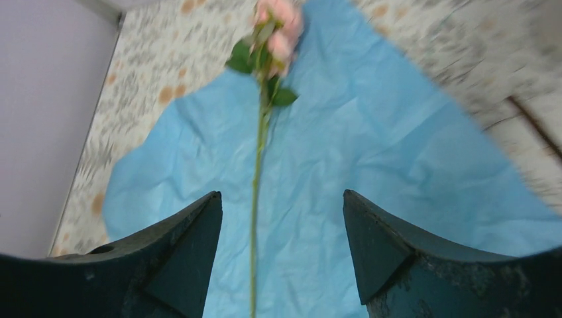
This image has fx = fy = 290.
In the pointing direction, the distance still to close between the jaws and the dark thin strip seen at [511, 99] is 5.8 inches.
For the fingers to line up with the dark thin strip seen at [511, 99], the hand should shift 9.0 inches right.
